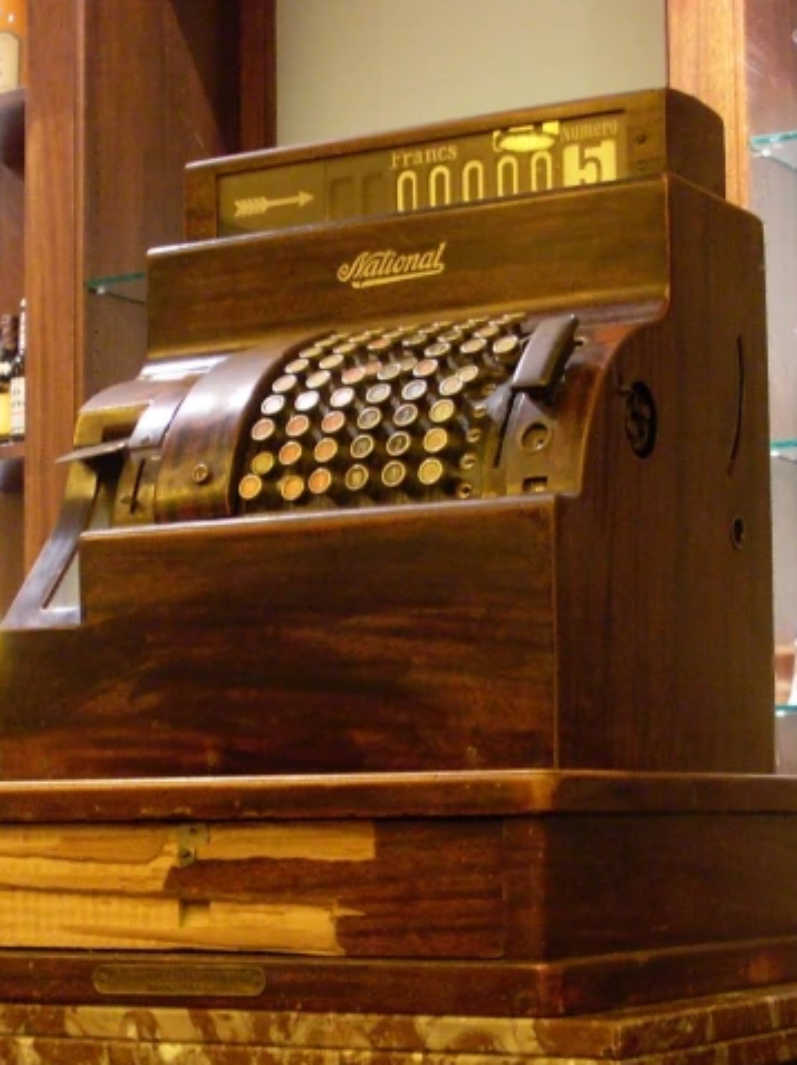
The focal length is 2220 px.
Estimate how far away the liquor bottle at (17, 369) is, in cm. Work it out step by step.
Opposite edges: (20, 301), (18, 441)
Actual span: about 21.0 cm
Span in pixels = sqrt((20 - 18)^2 + (441 - 301)^2) = 140 px
Distance = focal length * actual span / span in pixels = 2220 * 21.0 / 140 = 333.0 cm
